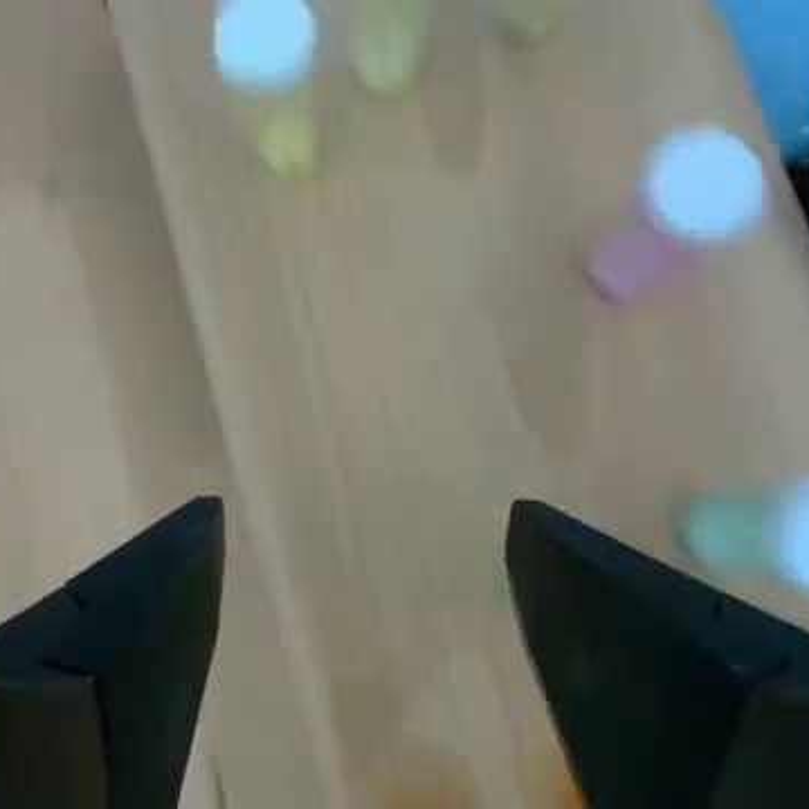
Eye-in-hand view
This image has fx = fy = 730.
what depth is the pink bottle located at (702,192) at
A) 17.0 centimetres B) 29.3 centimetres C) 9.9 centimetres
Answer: A
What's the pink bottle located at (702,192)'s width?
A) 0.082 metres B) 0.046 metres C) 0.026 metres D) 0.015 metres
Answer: C
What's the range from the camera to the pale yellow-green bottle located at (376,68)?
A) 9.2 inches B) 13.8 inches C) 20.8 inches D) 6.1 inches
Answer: A
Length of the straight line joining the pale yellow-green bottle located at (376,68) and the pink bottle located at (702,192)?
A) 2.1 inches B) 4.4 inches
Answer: B
